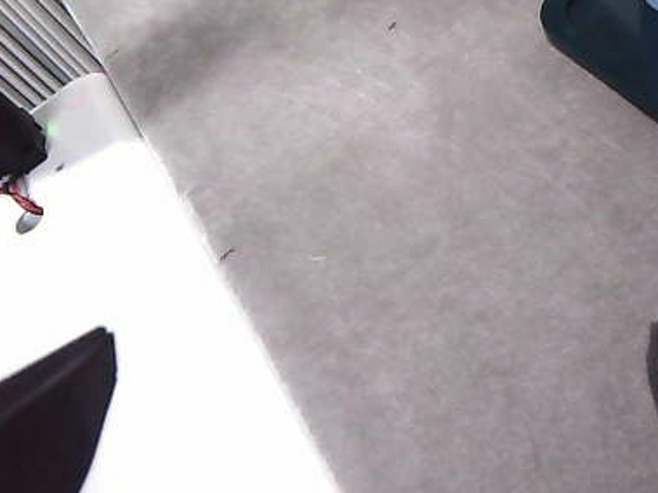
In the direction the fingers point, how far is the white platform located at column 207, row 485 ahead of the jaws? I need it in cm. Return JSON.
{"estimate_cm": 14.8}
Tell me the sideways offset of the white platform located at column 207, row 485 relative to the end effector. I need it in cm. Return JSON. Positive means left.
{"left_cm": 7.2}
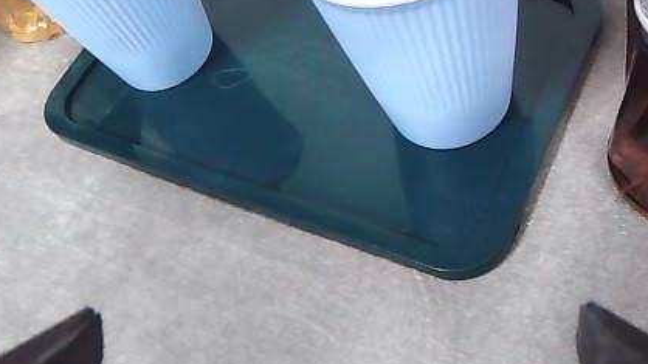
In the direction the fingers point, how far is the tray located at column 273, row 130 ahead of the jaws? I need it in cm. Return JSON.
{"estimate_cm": 22.5}
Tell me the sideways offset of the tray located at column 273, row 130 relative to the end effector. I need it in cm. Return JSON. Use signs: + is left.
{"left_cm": 3.3}
